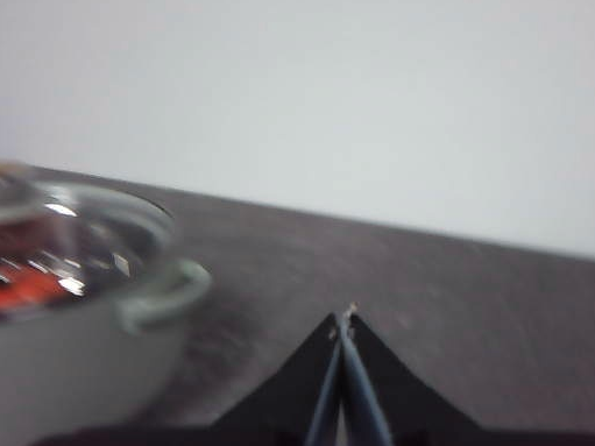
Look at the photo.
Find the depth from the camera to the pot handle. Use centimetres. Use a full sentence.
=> The distance between the lens and the pot handle is 35.0 cm.
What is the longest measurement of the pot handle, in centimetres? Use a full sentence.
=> The true length of the pot handle, not its pixel size, is 7.0 cm.
